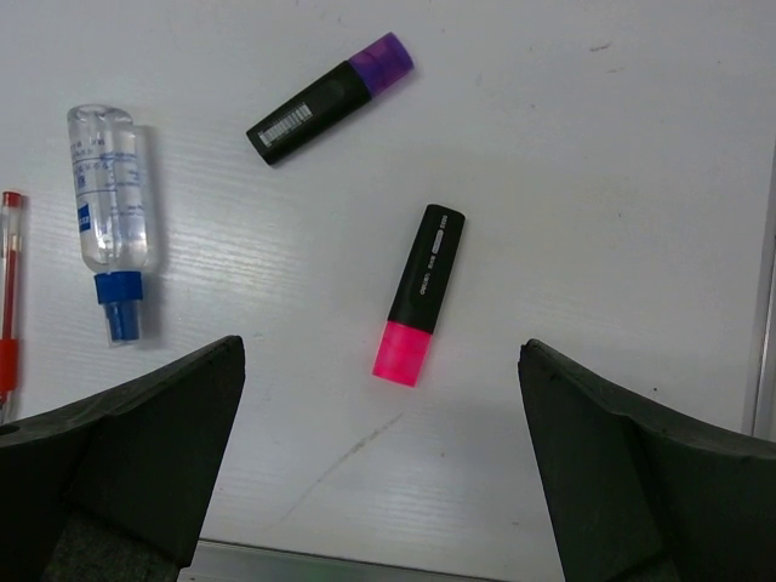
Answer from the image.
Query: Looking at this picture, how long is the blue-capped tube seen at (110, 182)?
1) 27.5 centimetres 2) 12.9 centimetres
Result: 2
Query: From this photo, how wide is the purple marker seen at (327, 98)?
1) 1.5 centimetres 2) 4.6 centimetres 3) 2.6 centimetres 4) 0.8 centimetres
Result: 3
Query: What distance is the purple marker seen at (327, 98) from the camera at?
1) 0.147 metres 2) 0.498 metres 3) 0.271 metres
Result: 3
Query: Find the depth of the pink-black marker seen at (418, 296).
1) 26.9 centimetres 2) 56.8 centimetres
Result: 1
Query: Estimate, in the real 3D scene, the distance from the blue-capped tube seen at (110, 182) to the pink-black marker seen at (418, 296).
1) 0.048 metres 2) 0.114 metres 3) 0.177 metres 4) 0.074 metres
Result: 3
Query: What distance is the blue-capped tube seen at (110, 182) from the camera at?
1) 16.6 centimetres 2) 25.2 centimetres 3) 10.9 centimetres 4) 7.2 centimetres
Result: 2
